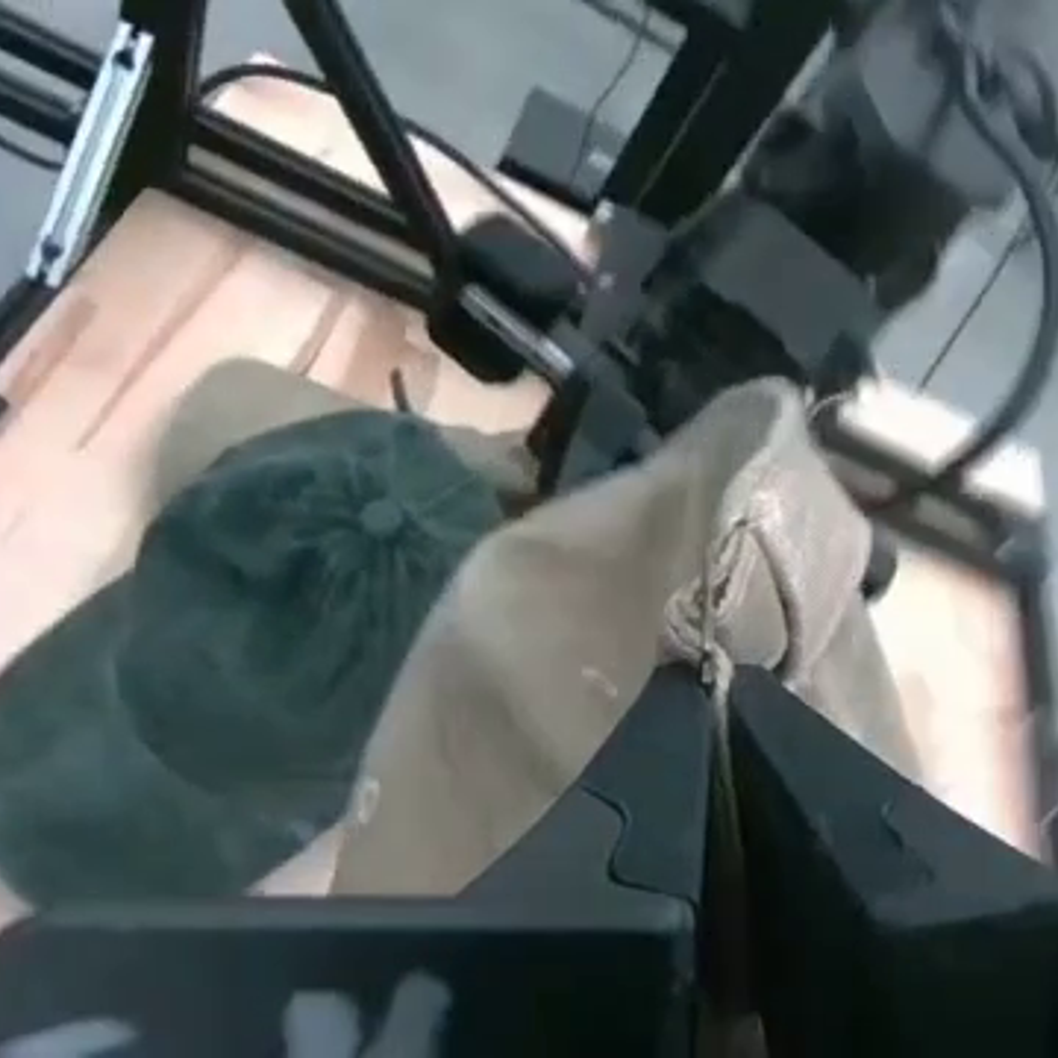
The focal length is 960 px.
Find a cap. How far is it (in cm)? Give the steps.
Pixel: (163, 736)
Endpoints: (23, 896), (453, 453)
Apparent size = sqrt((453 - 23)^2 + (896 - 453)^2) = 617 px
Real size: about 25.2 cm
Distance = focal length * real size / apparent size = 960 * 25.2 / 617 = 39.2 cm
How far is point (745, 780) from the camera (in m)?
0.087
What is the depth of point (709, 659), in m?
0.104
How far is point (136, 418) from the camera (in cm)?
52.8
